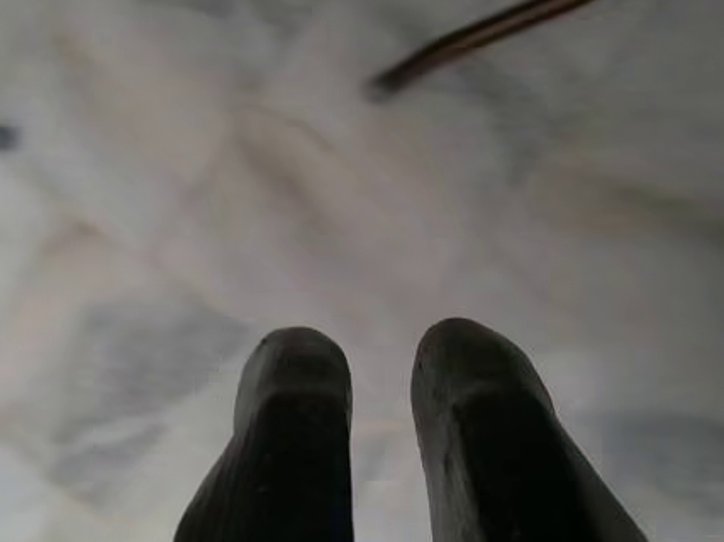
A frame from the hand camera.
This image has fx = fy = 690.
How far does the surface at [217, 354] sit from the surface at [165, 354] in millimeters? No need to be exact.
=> 60
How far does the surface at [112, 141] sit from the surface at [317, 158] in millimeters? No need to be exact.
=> 237
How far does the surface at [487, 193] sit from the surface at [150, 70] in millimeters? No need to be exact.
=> 392
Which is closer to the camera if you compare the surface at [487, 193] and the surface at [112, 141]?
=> surface at [487, 193]
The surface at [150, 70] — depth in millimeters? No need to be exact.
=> 750
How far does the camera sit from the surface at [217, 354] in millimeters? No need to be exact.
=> 639
